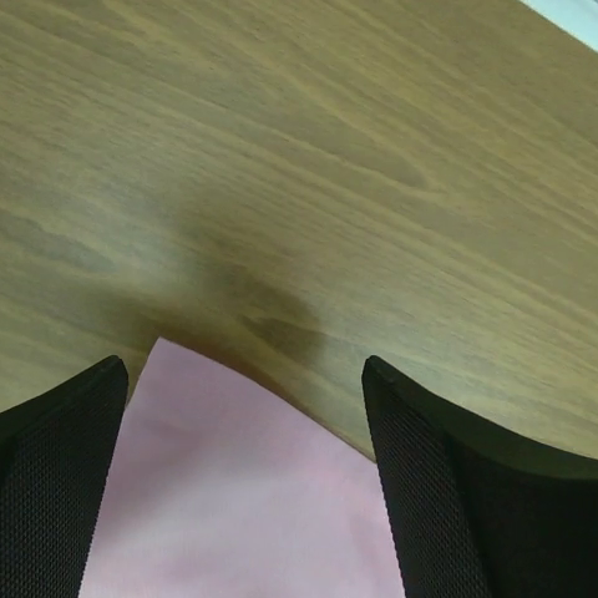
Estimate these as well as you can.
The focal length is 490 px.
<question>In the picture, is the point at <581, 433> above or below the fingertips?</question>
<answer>Below.</answer>
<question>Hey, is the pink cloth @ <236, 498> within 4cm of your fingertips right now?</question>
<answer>No.</answer>
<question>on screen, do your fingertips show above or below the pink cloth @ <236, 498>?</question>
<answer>Above.</answer>
